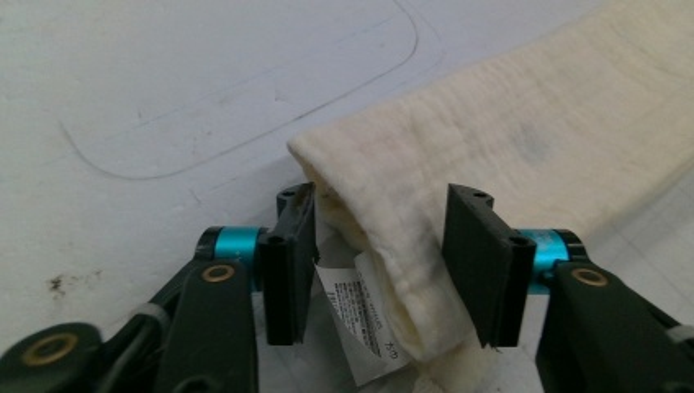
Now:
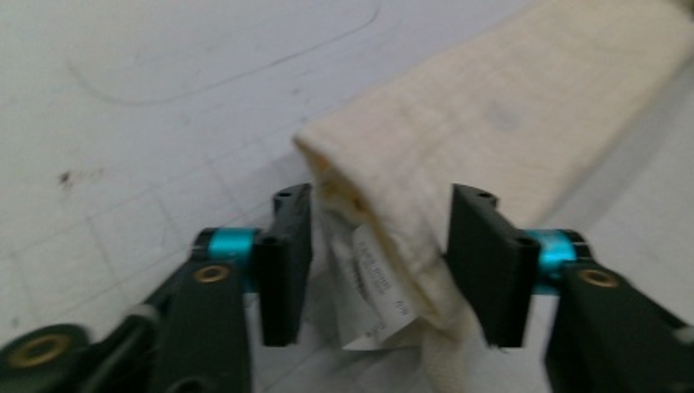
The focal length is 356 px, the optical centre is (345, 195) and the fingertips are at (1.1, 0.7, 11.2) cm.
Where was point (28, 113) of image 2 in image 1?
[13, 196]
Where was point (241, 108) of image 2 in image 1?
[259, 182]
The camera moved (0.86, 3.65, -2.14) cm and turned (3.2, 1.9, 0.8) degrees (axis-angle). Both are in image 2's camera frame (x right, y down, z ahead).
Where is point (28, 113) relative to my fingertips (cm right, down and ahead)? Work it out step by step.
In image 1: (13, 196)
Lens distortion: small
With the camera's turn undone = (13, 196) rotated by (-3.2, -1.9, -0.8) degrees = (-10, 221)
Parallax in y = 221 − 113 = 108 px
Pixels from centre = 221 − 195 = 26 px
Depth = (focal length × move down − pixels from centre × move ahead) / parallax = (356 × 3.65 − 26 × (-2.14)) / 108 = (1299.4 − (-55.64)) / 108 = 1355.04 / 108 = 12.5 cm
Right of the camera ≈ -11.3 cm
Down from the camera ≈ -2.9 cm
From the fingertips = (right, down, depth) − fingertips = (-11.3, -2.9, 12.5) − (1.1, 0.7, 11.2) = (-12.4, -3.6, 1.3) cm
Would the fingertips close on that exact spot? no
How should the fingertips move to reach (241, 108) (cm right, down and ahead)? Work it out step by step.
In image 1: (259, 182)
Lens distortion: small
With the camera's turn undone = (259, 182) rotated by (-3.2, -1.9, -0.8) degrees = (246, 203)
Parallax in y = 203 − 108 = 95 px
Pixels from centre = 203 − 195 = 8 px
Depth = (focal length × move down − pixels from centre × move ahead) / parallax = (356 × 3.65 − 8 × (-2.14)) / 95 = (1299.4 − (-17.12)) / 95 = 1316.52 / 95 = 13.9 cm
Right of the camera = (x − centre x) × depth / focal length = (241 − 345) × 13.9 / 356 = -4.1 cm
Down from the camera = (y − centre y) × depth / focal length = (108 − 195) × 13.9 / 356 = -3.4 cm
From the fingertips = (right, down, depth) − fingertips = (-4.1, -3.4, 13.9) − (1.1, 0.7, 11.2) = (-5.2, -4.1, 2.7) cm
Would the fingertips close on that exact spot? no
